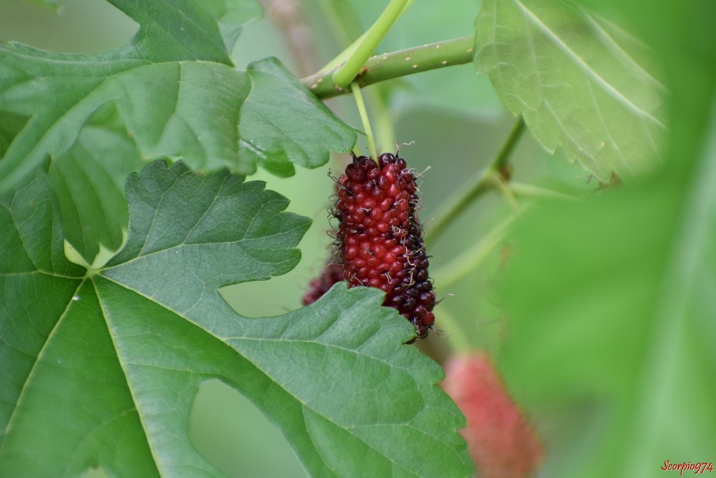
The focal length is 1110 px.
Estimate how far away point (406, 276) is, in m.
0.159
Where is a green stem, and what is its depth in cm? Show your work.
Pixel: (397, 66)
Edges: (308, 87), (472, 46)
Apparent span = sqrt((472 - 308)**2 + (87 - 46)**2) = 169 px
True span ~ 2.5 cm
Depth = focal length * true span / apparent span = 1110 * 2.5 / 169 = 16.4 cm
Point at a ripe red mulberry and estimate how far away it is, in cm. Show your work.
Pixel: (385, 236)
Edges: (361, 157), (419, 337)
Apparent span = sqrt((419 - 361)**2 + (337 - 157)**2) = 189 px
True span ~ 2.7 cm
Depth = focal length * true span / apparent span = 1110 * 2.7 / 189 = 15.9 cm
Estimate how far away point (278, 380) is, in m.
0.156
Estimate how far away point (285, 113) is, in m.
0.151
